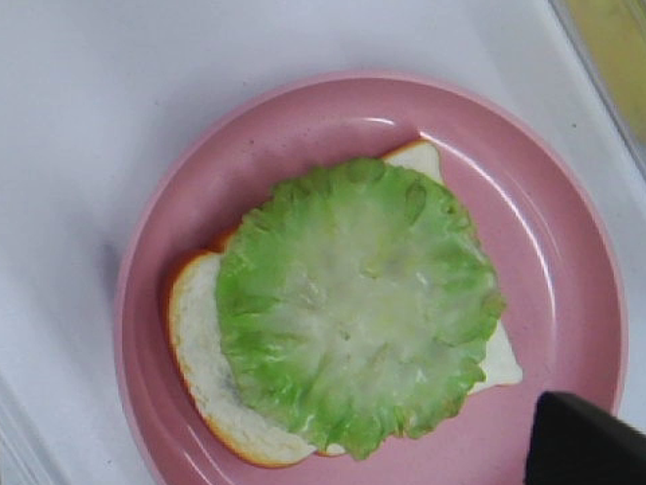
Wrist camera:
**Question:** Do I correct left or right to get aligned with the lettuce at (359, 297)?
**Answer:** right

**Question:** How far is the lettuce at (359, 297) in front of your fingers, counting only the gripper's forward direction?
**Answer:** around 5.4 inches

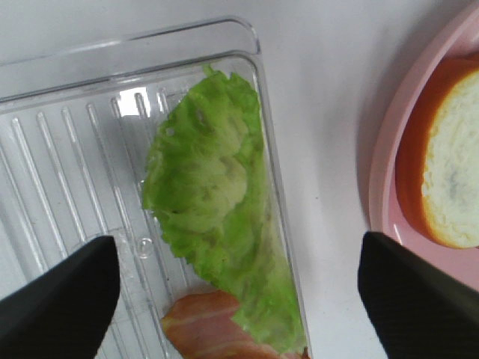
**Question:** Do I correct left or right to get aligned with the bacon at (198, 325)?
**Answer:** left

**Question:** How far is the bacon at (198, 325) in front of your fingers, counting only the gripper's forward direction?
**Answer:** around 2.1 inches

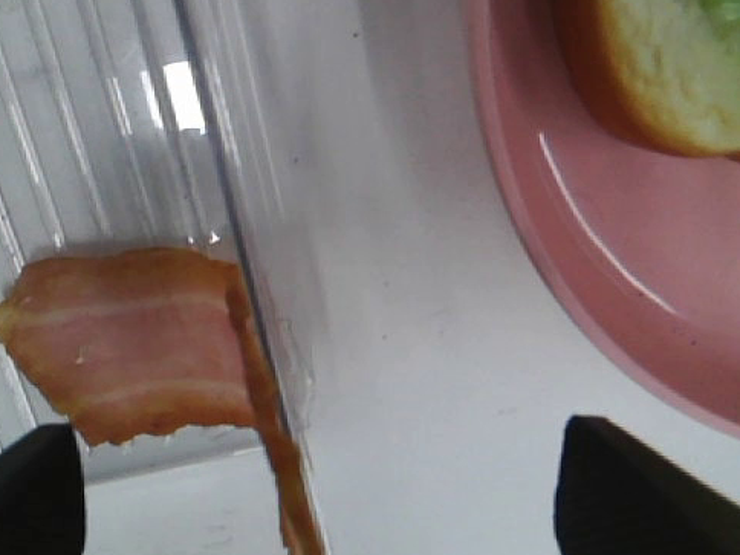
**Question:** Do I correct left or right to get aligned with the pink plate at (676, 259)?
**Answer:** right

**Question:** How far is the bacon at (139, 343) in front of your fingers, counting only the gripper's forward direction?
**Answer:** around 2.4 inches

